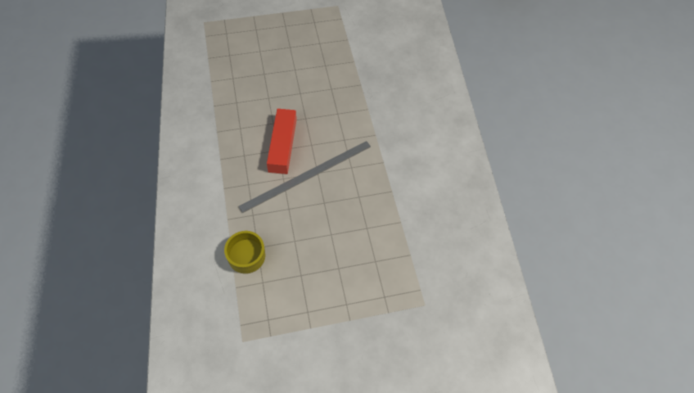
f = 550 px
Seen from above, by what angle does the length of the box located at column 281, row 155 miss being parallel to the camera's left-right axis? 85 deg
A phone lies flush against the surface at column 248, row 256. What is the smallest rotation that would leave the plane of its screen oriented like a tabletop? 0 deg
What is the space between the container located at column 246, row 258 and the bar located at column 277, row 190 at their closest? 1.9 inches
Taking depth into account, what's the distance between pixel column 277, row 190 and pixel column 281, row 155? 2.3 inches
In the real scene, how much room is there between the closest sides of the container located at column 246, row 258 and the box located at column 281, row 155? 4.9 inches
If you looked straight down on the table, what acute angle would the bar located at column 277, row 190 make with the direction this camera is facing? 54 deg
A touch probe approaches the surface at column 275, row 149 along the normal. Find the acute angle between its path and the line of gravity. 0 deg
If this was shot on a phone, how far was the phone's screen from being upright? 61 deg
